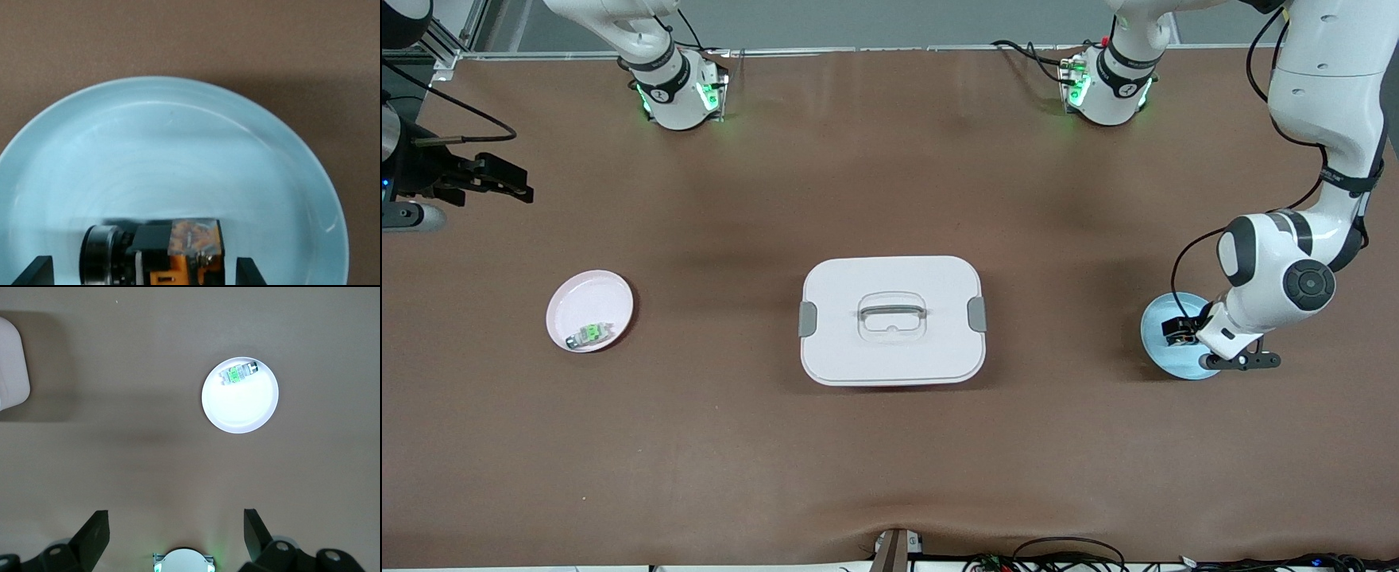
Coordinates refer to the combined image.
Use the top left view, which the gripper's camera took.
The side-to-side move that centers the gripper on the light blue plate at (162,153) is 1 cm right.
The straight-line distance between the gripper tips and the orange switch at (175,264) is 3 cm.
